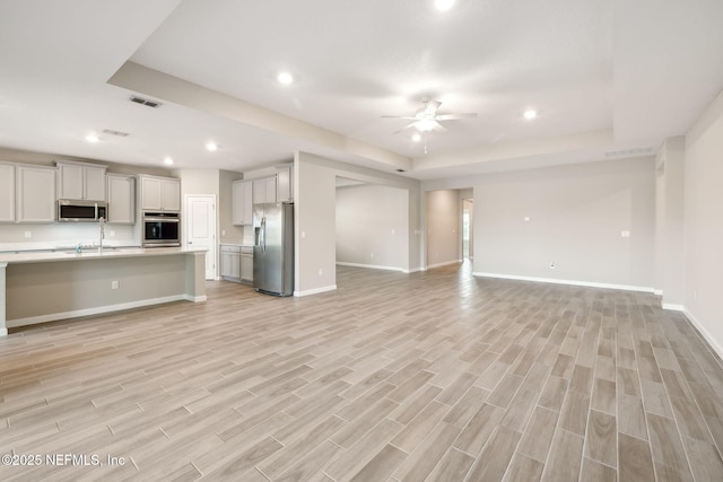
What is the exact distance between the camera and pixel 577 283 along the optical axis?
23.0ft

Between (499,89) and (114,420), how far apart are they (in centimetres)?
484

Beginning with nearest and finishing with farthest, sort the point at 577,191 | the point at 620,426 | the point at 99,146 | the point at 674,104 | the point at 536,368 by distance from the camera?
1. the point at 620,426
2. the point at 536,368
3. the point at 674,104
4. the point at 99,146
5. the point at 577,191

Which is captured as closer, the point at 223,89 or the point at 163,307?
the point at 223,89

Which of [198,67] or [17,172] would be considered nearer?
[198,67]

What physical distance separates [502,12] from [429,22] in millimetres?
558

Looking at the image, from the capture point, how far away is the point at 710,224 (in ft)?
11.9

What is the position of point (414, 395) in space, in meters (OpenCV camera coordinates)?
(0.41, 1.19, 2.44)

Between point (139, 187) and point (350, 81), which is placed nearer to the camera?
point (350, 81)

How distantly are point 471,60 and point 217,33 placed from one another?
7.93 feet

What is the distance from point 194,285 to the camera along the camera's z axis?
5469mm

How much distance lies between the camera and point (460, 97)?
4.08m

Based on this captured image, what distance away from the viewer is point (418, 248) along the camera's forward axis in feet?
31.4

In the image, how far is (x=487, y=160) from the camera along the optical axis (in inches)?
262

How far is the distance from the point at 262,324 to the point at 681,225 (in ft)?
20.9

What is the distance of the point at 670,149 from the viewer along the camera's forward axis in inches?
191

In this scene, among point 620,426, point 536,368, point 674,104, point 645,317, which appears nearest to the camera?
point 620,426

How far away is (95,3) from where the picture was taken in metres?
2.06

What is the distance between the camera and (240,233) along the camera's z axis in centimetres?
838

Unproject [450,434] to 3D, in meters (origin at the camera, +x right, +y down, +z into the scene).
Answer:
(0.56, 1.21, 1.98)

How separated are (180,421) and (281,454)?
31.9 inches

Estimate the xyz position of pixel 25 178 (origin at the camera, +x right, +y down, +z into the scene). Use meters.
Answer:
(-6.29, -1.16, 5.92)

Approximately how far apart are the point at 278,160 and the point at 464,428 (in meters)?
6.09
